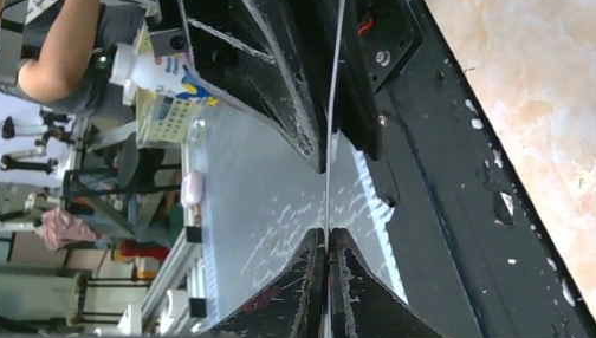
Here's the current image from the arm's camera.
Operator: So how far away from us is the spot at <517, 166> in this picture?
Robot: It's roughly 30.2 cm from the lens.
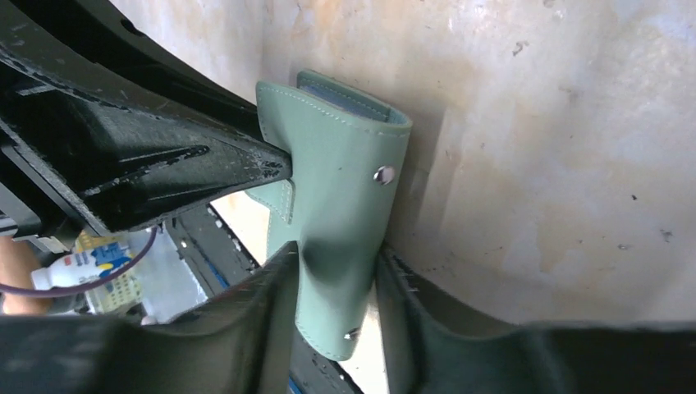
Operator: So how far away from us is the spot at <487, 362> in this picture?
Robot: It's roughly 4.3 cm from the lens.
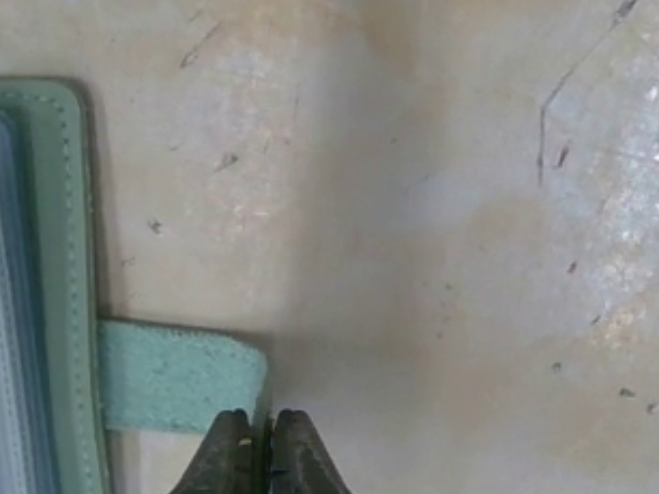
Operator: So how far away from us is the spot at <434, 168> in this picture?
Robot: It's roughly 15.1 cm from the lens.
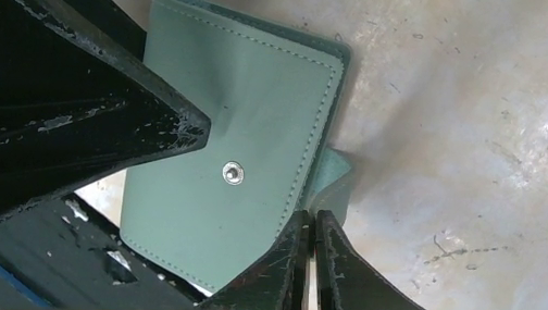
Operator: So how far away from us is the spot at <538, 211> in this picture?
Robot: It's roughly 16.3 cm from the lens.
